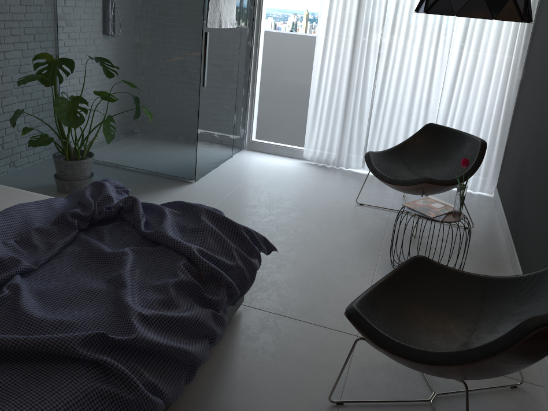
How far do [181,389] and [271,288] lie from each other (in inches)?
50.6

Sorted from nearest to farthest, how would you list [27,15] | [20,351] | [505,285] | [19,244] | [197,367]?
[20,351]
[197,367]
[19,244]
[505,285]
[27,15]

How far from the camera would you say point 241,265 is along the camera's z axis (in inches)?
85.1

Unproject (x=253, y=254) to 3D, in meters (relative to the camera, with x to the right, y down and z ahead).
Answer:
(-0.09, 0.22, 2.30)

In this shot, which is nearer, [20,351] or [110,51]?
[20,351]

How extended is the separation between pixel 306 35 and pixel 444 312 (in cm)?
337

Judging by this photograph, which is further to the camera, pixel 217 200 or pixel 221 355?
pixel 217 200

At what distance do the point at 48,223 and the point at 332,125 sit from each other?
130 inches

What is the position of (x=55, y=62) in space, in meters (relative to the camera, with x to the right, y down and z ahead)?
(-1.66, -1.08, 3.77)

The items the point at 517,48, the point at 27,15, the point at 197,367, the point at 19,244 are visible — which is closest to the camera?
the point at 197,367

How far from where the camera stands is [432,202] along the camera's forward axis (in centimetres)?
321

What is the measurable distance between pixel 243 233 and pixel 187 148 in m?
2.21

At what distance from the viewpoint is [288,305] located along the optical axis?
2.83 metres

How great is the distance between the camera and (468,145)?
4.01 m

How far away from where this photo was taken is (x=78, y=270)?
198 cm

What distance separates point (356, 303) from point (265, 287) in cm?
93

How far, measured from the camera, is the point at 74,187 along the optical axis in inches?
154

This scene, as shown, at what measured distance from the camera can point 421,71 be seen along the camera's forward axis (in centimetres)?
461

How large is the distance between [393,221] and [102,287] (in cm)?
266

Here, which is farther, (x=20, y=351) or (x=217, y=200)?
(x=217, y=200)

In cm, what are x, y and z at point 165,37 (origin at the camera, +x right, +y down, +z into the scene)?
(-88, -136, 403)

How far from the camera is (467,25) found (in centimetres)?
428

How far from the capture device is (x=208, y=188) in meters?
4.30
